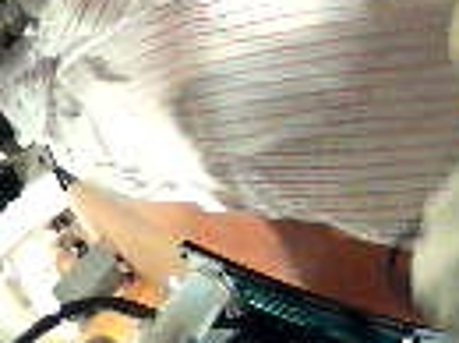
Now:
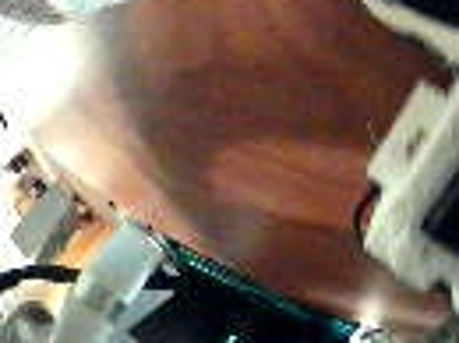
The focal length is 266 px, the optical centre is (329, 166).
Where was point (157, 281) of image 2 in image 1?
[223, 321]
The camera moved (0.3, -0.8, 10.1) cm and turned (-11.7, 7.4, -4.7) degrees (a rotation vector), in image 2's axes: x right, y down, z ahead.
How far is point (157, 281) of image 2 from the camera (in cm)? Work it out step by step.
In image 1: (223, 321)
Lens distortion: too large to triangulate
Estimated depth ≈ 43.2 cm
